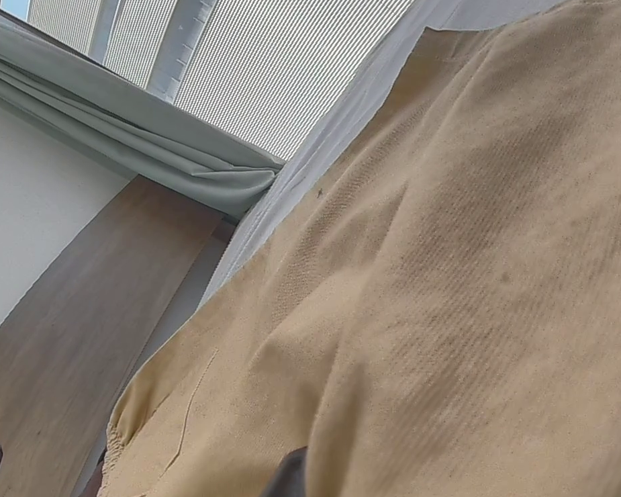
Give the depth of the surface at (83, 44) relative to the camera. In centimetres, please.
112.8 cm.
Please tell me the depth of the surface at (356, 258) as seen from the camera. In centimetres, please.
17.5 cm.
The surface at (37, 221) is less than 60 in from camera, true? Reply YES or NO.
YES.
